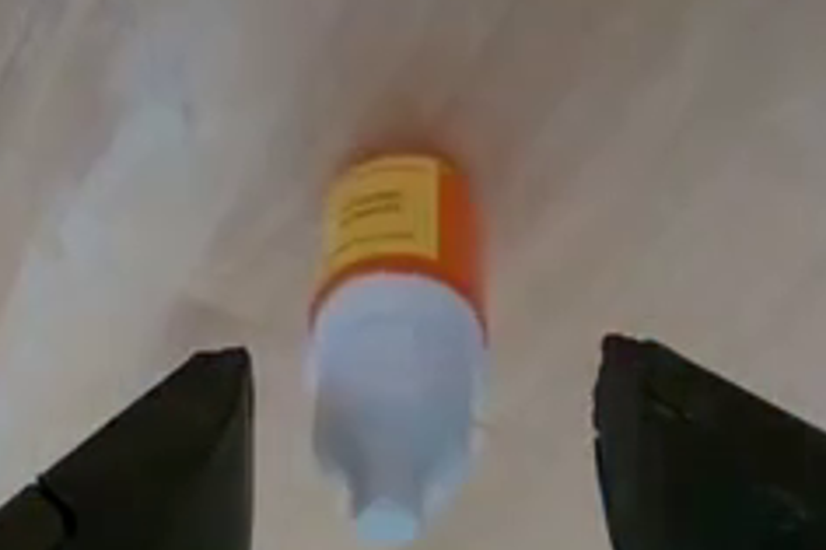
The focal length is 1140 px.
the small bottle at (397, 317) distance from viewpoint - 11.5 centimeters
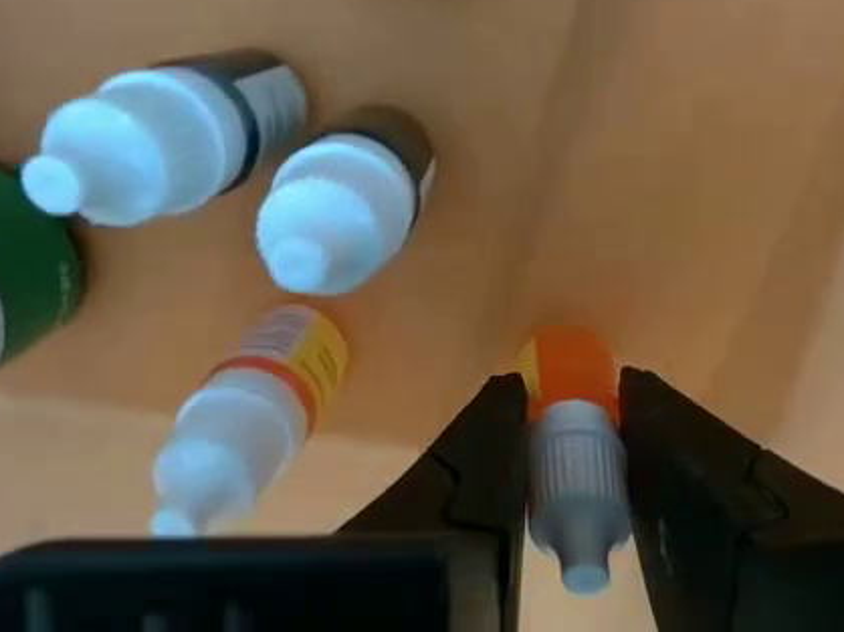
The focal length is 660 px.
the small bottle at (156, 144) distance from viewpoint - 7.6 centimeters
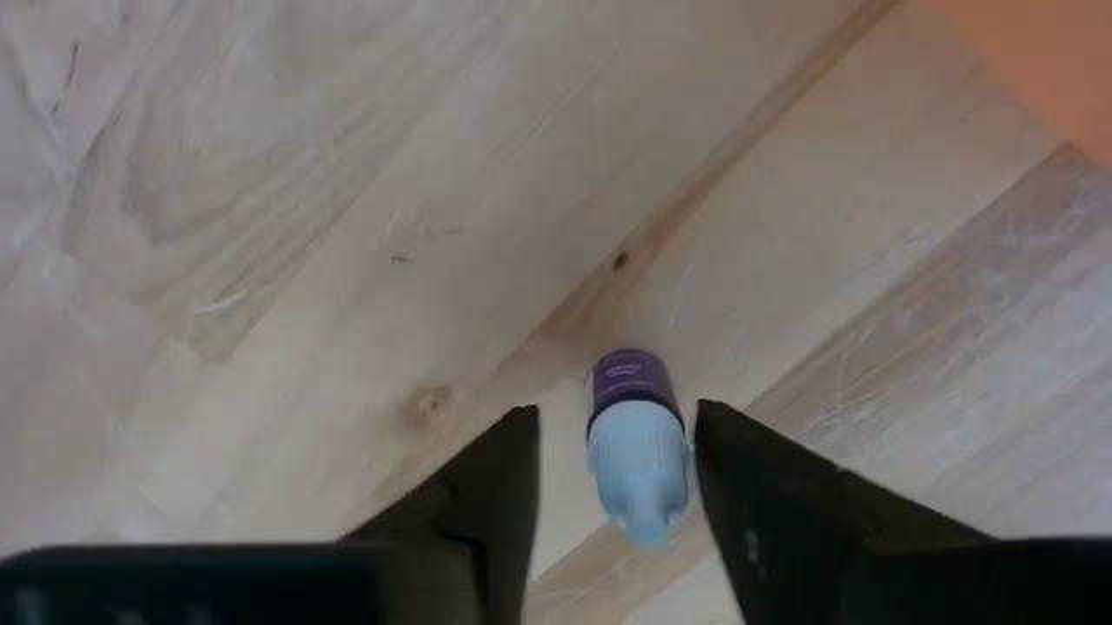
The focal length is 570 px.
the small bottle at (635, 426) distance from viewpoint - 9.6 centimeters
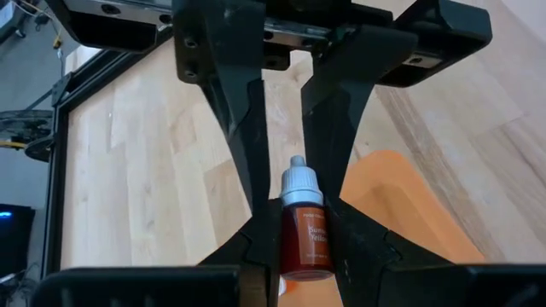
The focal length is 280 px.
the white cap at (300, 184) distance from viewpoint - 9.9 centimeters
